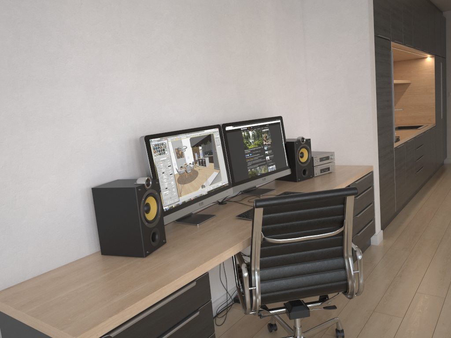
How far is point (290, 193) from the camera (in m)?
2.656
